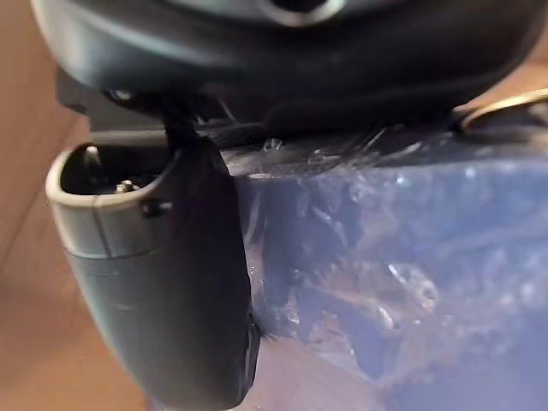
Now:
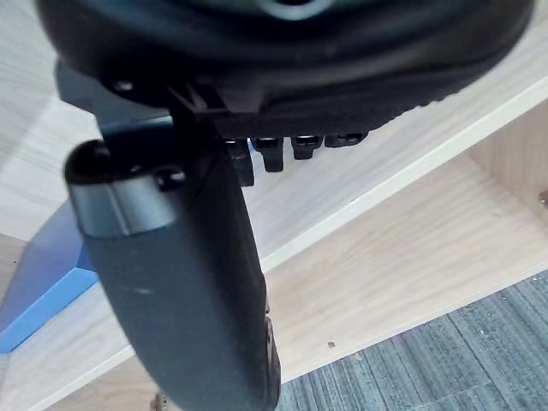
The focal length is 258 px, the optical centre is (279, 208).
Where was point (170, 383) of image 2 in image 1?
on the gripper
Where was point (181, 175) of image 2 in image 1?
on the gripper
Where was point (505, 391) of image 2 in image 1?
out of view
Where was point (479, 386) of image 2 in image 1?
out of view
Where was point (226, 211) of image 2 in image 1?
on the gripper
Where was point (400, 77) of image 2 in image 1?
on the gripper
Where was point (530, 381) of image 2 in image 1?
out of view
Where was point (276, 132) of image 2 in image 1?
on the gripper
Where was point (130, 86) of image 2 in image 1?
on the gripper
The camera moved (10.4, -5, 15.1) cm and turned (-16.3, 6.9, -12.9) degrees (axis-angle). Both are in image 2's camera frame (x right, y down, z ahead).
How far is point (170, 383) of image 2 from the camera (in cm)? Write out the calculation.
Match in image 1: it moves with the camera, so can't triangulate
Depth by eye ≈ 6.7 cm
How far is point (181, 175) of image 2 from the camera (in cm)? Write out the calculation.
Match in image 1: it moves with the camera, so can't triangulate
Depth by eye ≈ 4.7 cm
